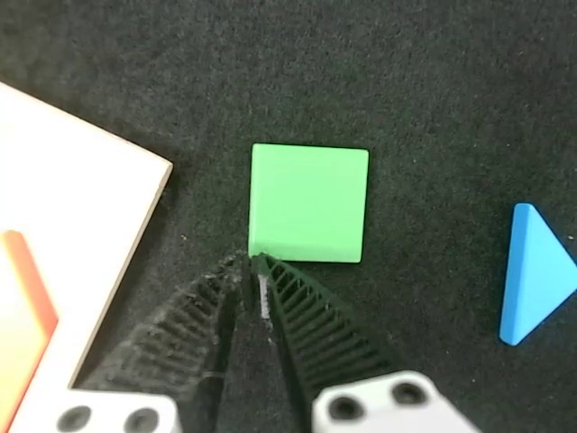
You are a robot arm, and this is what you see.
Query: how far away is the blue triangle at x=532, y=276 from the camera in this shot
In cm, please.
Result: 13.6 cm
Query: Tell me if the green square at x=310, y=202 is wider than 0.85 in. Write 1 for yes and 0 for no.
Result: 1
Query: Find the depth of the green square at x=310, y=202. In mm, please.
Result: 128 mm
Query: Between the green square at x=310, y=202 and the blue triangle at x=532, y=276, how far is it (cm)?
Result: 7.8 cm
